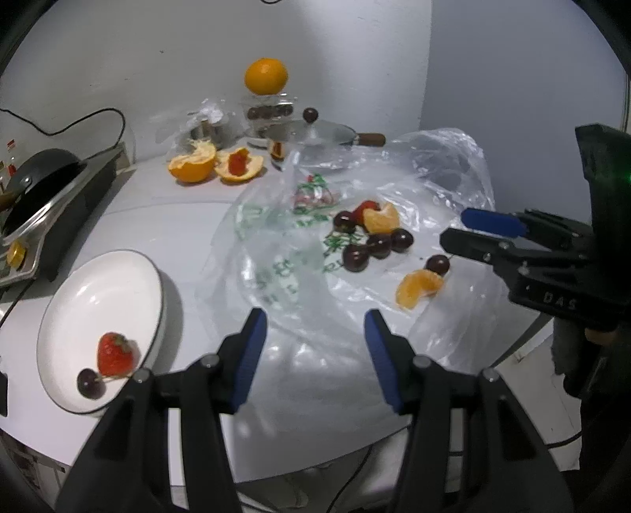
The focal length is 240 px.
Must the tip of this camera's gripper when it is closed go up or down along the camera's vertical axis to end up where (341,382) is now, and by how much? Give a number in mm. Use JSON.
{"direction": "down", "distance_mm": 59}

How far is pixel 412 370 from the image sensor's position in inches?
2.82

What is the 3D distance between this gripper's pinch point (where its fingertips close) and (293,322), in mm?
65

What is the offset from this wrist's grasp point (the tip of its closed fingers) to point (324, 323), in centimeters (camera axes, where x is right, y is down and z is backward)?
(0.9, 2.2, -6.6)

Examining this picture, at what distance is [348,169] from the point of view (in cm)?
28.6

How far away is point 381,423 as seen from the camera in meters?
0.14

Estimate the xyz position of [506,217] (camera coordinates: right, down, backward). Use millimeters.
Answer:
(154, -30, -146)

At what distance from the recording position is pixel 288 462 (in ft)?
0.38

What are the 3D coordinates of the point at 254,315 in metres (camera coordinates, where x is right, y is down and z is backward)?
(-0.028, 0.028, -0.110)

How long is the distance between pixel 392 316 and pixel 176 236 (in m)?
0.27

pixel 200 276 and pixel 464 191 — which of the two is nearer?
pixel 200 276

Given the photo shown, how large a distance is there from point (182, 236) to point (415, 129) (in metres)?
0.84

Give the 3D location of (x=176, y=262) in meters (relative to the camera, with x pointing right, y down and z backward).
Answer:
(-0.158, 0.008, -0.247)

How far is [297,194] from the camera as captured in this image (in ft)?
0.91

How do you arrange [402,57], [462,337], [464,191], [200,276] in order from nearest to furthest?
[462,337] → [200,276] → [464,191] → [402,57]

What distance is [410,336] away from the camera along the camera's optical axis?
18.7 cm

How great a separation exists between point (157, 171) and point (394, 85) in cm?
74.1

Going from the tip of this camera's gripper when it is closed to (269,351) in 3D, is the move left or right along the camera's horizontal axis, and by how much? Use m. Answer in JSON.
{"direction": "left", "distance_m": 0.034}

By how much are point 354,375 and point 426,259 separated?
0.539 ft

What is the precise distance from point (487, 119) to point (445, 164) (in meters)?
0.25

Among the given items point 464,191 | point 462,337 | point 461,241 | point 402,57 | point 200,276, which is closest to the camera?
point 461,241

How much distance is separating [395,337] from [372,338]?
0.01m

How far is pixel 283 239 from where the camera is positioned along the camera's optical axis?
0.841ft

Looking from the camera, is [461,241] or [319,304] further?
[319,304]

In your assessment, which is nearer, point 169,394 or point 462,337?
point 169,394

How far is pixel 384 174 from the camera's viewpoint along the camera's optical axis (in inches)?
11.52

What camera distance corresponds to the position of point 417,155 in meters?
0.27
